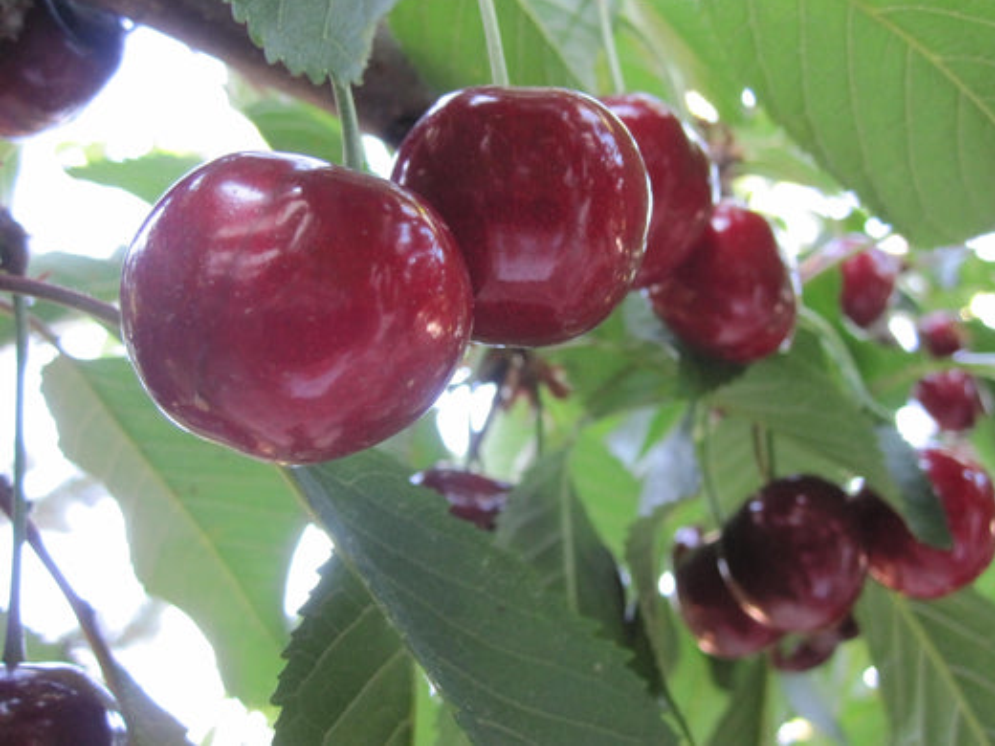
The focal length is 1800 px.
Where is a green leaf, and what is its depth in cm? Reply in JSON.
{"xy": [186, 515], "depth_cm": 22.5}
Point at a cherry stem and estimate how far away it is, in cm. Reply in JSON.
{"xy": [488, 18], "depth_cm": 16.5}
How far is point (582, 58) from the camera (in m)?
0.208
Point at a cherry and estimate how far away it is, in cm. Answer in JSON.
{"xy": [293, 307], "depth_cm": 12.9}
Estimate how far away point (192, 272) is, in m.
0.130
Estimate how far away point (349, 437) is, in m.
0.134
